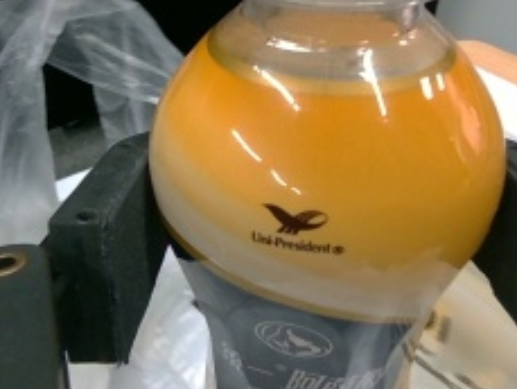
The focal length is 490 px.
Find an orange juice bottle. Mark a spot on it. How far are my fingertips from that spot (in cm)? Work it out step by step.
Where the fingertips would meet: pixel (310, 170), depth ≈ 11.2 cm
Orange juice bottle: pixel (326, 157), depth ≈ 6.5 cm
Ahead = object depth - fingertip depth = 6.5 - 11.2 = -4.7 cm
Right of the fingertips ≈ -0.2 cm
Down from the fingertips ≈ -0.5 cm
Total distance = sqrt(ahead^2 + right^2 + down^2) = sqrt((-4.7)^2 + (-0.2)^2 + (-0.5)^2) = 4.7 cm
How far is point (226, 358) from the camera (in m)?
0.089
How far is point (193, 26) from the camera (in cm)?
132.0
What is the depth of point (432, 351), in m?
0.231
